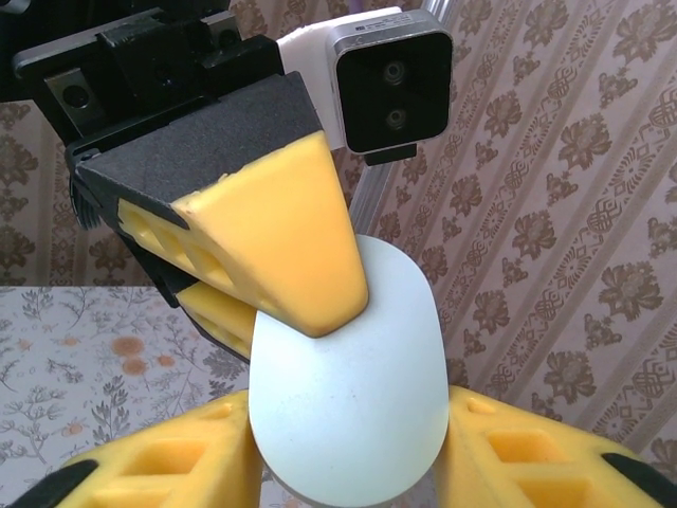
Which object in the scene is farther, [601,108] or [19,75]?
[601,108]

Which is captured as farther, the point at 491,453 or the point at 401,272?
the point at 401,272

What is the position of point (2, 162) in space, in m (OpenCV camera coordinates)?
(-0.470, -0.126, 0.567)

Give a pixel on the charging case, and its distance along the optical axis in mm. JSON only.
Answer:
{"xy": [349, 393], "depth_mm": 77}

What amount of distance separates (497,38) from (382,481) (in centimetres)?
74.3

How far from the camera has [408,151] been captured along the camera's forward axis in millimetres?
174

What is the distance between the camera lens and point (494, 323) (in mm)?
635

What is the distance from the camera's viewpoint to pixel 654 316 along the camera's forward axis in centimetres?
46.4

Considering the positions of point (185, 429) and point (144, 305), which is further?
point (144, 305)

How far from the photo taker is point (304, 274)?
0.081 metres

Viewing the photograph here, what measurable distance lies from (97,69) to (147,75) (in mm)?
14

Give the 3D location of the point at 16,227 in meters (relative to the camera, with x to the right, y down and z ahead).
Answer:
(-0.488, -0.040, 0.612)

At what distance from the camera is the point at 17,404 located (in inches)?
16.88

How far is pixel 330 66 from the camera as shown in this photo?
0.462 feet

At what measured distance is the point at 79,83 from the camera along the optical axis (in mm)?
106

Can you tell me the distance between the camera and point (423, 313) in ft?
0.285

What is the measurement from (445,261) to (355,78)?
616mm

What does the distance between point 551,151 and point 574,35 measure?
6.17 inches
